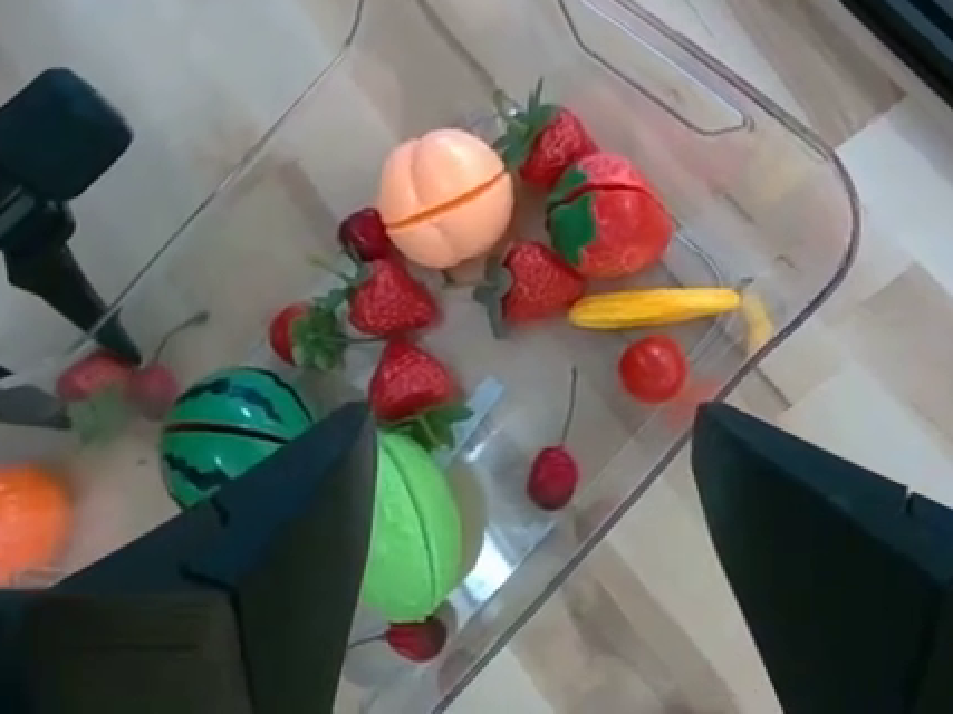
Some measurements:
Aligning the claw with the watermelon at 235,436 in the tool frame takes 98 millimeters to the left and 75 millimeters down.
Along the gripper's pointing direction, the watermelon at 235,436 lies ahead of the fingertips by 126 millimeters.
